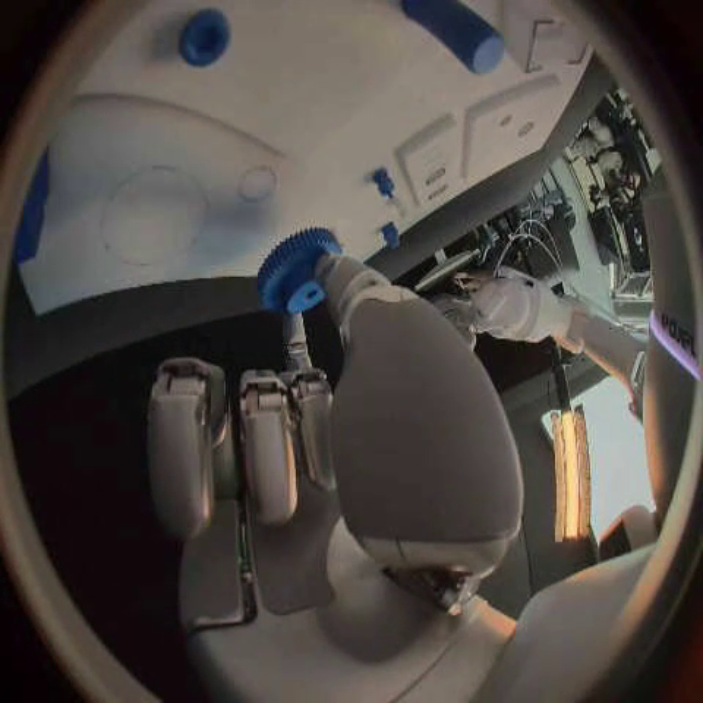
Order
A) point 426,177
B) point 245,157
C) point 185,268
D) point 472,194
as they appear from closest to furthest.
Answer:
point 245,157
point 185,268
point 426,177
point 472,194

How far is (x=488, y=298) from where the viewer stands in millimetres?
256

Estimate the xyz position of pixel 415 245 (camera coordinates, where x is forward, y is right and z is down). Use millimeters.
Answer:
(387, 150, -182)

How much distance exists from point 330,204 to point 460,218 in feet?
1.152

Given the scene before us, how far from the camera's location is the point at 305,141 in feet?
0.283

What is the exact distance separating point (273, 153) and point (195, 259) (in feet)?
0.269

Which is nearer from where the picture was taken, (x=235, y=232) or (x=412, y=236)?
(x=235, y=232)

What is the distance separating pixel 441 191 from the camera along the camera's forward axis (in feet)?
0.638

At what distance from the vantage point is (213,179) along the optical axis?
0.075 metres

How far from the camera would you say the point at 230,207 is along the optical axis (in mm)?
98

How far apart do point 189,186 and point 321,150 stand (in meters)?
0.078

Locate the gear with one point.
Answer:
(299,267)

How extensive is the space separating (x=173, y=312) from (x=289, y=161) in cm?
15.7

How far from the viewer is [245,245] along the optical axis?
13.6cm

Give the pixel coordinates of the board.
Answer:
[221,163]

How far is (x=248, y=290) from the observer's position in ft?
0.679

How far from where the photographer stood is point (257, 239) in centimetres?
13.8

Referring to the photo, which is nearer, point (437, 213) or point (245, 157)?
point (245, 157)

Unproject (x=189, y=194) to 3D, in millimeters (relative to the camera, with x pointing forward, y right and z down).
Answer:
(72, -83, -66)
